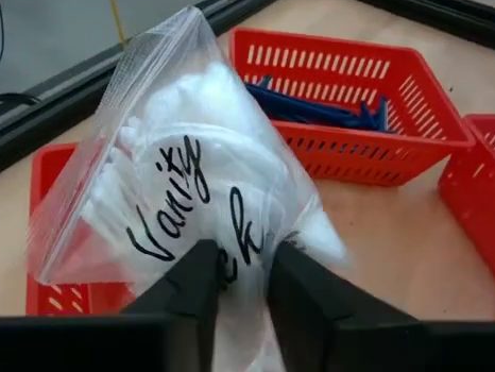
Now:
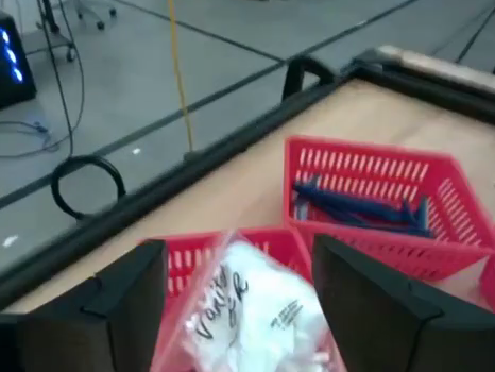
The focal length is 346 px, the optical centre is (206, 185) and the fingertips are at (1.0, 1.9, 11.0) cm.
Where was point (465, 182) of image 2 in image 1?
[430, 75]
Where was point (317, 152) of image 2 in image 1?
[267, 49]
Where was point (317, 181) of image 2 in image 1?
[267, 84]
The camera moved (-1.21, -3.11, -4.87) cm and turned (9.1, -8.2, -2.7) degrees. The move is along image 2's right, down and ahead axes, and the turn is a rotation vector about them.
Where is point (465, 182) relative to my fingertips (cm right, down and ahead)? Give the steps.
Match in image 1: (430, 75)
Lens distortion: small
With the camera's turn undone = (430, 75) rotated by (-9.1, 8.2, 2.7) degrees = (502, 137)
Shift in y = 137 − 182 = -45 px
Pixels from centre = 137 − 185 = -48 px
Depth = (focal length × move down − pixels from centre × move ahead) ÷ shift = (346 × (-3.11) − (-48) × (-4.87)) ÷ (-45) = (-1076.06 − 233.76) ÷ (-45) = -1309.82 ÷ (-45) = 29.1 cm
Right of the camera ≈ 22.1 cm
Down from the camera ≈ -0.3 cm
Offset = (right, down, depth) − fingertips = (22.1, -0.3, 29.1) − (1.0, 1.9, 11.0) = (21.1, -2.2, 18.1) cm
Is that point where the fingertips would close? no
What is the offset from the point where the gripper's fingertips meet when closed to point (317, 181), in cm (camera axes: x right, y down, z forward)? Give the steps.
Match in image 1: (267, 84)
Lens distortion: small
With the camera's turn undone = (267, 84) rotated by (-9.1, 8.2, 2.7) degrees = (320, 143)
Shift in y = 143 − 181 = -38 px
Pixels from centre = 143 − 185 = -42 px
Depth = (focal length × move down − pixels from centre × move ahead) ÷ shift = (346 × (-3.11) − (-42) × (-4.87)) ÷ (-38) = (-1076.06 − 204.54) ÷ (-38) = -1280.6 ÷ (-38) = 33.7 cm
Right of the camera = (x − centre x) × depth ÷ focal length = (317 − 206) × 33.7 ÷ 346 = 10.8 cm
Down from the camera = (y − centre y) × depth ÷ focal length = (181 − 185) × 33.7 ÷ 346 = -0.4 cm
Offset = (right, down, depth) − fingertips = (10.8, -0.4, 33.7) − (1.0, 1.9, 11.0) = (9.8, -2.3, 22.7) cm
Is that point where the fingertips would close? no
